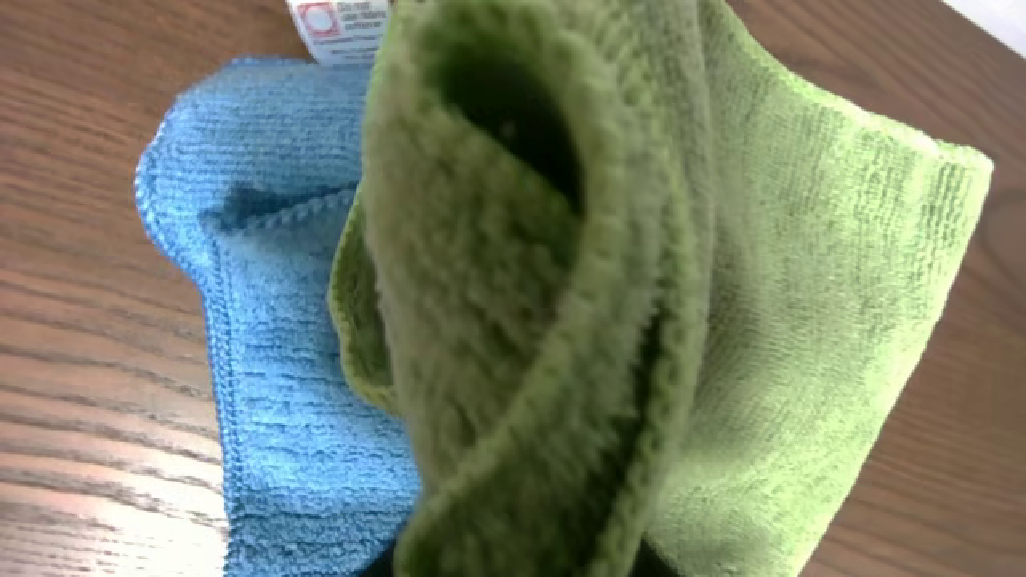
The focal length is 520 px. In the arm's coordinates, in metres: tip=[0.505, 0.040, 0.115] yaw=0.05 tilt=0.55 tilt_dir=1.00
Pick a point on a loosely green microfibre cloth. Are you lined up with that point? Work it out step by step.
Loosely green microfibre cloth: at (635, 377)
Where the gripper would land: (412, 365)
Error right in the image ≈ 0.005 m
Error up in the image ≈ 0.024 m (measured in the arm's xy plane; from this camera angle, the point appears below the landing spot)
Image right, in the arm's axes = (cos(yaw), sin(yaw)) = (cos(0.05), sin(0.05)) = (0.999, 0.050)
Image up, in the arm's axes = (-sin(yaw), cos(yaw)) = (-0.050, 0.999)
Move = error right × image right + error up × image up = 0.005 × (0.999, 0.050) + 0.024 × (-0.050, 0.999) = (0.004, 0.024) m
Target = tip + move = (0.505, 0.040) + (0.004, 0.024) = (0.509, 0.064) m
Distance to move = √(0.004² + 0.024²) = 0.024 m
Lined up (within 0.02 m)? 0.024 ≥ 0.02, so no
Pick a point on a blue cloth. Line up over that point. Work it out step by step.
Blue cloth: at (247, 177)
Where the gripper would land: (412, 365)
Error right in the image ≈ -0.049 m
Error up in the image ≈ 0.059 m
Image right, in the arm's axes = (cos(yaw), sin(yaw)) = (cos(0.05), sin(0.05)) = (0.999, 0.050)
Image up, in the arm's axes = (-sin(yaw), cos(yaw)) = (-0.050, 0.999)
Move = error right × image right + error up × image up = -0.049 × (0.999, 0.050) + 0.059 × (-0.050, 0.999) = (-0.052, 0.056) m
Target = tip + move = (0.505, 0.040) + (-0.052, 0.056) = (0.453, 0.096) m
Distance to move = √((-0.052)² + 0.056²) = 0.076 m
Lined up already (within 0.02 m)? 0.076 ≥ 0.02, so no
